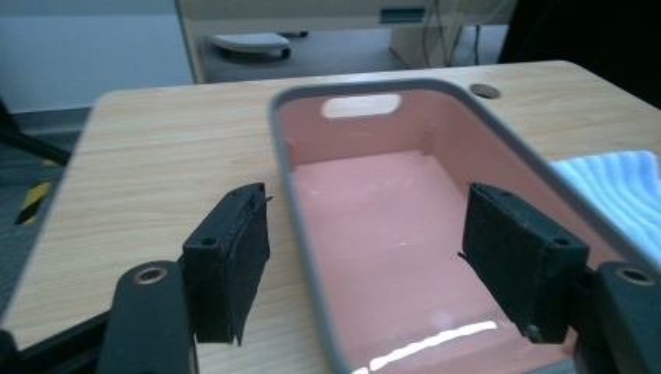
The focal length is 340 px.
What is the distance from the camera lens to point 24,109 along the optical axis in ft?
4.053

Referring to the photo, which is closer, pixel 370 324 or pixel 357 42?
pixel 370 324

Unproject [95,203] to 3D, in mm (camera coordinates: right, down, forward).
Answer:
(-218, 15, 312)

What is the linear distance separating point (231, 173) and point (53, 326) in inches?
7.26

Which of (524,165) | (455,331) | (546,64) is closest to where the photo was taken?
(455,331)

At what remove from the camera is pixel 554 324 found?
71 mm

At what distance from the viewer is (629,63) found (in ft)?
3.170

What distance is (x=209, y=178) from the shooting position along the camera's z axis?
343 millimetres

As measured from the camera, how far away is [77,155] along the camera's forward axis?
0.359m

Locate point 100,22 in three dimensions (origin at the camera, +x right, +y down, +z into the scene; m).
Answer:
(-0.772, -0.552, 1.124)

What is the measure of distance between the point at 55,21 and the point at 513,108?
1362 mm

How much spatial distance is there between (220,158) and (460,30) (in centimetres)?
157.2

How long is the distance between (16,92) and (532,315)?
1.646 meters

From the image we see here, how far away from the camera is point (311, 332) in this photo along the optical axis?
0.778ft

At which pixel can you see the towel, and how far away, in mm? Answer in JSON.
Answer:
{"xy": [616, 187], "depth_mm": 345}

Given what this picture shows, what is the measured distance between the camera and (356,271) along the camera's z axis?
0.274 meters

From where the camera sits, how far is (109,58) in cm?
121.0

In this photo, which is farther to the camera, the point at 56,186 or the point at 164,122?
the point at 56,186
